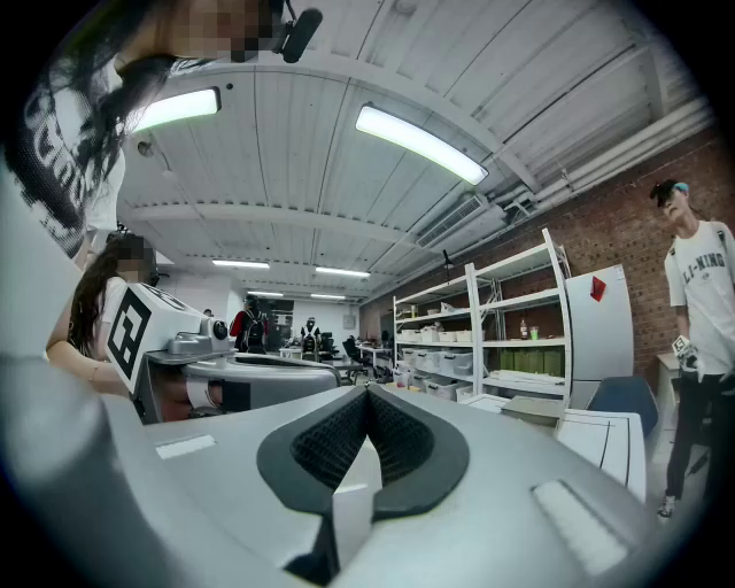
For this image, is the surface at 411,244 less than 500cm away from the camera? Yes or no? Yes
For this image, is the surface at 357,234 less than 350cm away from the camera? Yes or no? Yes
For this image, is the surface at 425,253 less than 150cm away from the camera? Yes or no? No
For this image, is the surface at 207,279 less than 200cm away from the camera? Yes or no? No
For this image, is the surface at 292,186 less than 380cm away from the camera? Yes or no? Yes
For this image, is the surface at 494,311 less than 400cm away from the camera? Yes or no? Yes
